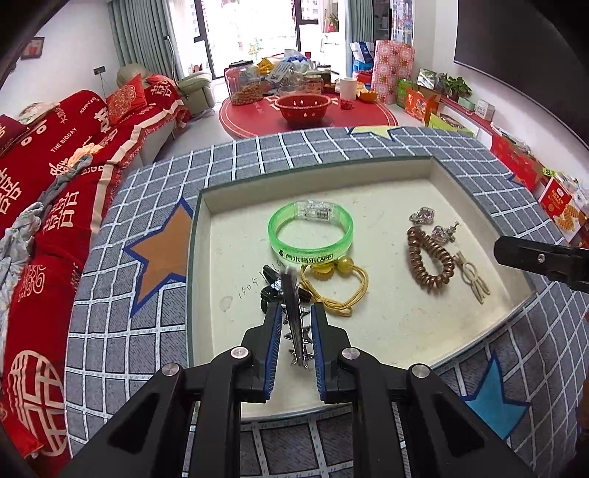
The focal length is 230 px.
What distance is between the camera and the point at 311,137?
13.68 inches

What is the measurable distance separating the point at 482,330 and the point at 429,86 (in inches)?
104.93

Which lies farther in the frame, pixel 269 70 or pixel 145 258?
pixel 269 70

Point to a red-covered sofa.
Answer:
(55, 177)

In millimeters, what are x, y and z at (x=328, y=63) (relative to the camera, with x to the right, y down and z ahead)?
(561, -3411, 3028)

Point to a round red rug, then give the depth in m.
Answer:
(251, 119), 0.720 m

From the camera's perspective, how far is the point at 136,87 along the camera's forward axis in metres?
1.152

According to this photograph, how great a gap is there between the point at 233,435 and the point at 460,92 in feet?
8.387

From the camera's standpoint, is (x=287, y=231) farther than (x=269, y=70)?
No

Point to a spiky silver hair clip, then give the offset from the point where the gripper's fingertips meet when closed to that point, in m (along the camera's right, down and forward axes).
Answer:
[297,331], offset (0.001, 0.008, -0.014)

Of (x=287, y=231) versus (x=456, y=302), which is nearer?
(x=456, y=302)

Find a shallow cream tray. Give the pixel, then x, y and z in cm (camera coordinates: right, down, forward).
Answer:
(368, 324), at (5.4, 5.4, 15.9)

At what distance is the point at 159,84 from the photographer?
1.285 metres

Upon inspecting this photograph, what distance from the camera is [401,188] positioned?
24.9 cm

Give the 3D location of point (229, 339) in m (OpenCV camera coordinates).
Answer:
(-0.052, 0.067, 0.159)

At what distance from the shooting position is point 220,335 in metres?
0.161

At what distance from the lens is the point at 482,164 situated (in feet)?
0.978

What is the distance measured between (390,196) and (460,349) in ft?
0.600

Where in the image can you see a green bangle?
(311, 235)

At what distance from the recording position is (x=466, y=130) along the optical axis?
127.7cm

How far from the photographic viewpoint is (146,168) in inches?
13.26

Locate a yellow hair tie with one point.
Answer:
(335, 287)

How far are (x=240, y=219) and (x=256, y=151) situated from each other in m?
0.155
